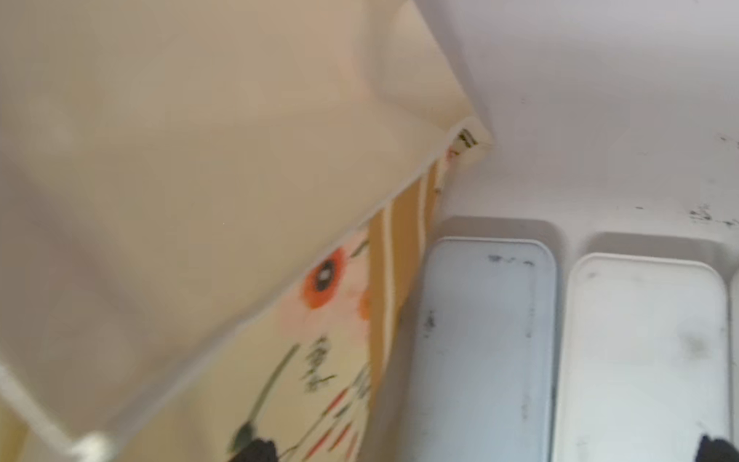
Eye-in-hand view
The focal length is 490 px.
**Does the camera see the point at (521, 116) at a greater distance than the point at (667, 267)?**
Yes

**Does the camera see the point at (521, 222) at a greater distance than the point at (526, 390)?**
Yes

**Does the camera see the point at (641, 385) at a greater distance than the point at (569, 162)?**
No

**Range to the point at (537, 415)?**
10.8 in from the camera.

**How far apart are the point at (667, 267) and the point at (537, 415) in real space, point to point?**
Roughly 4.4 in.

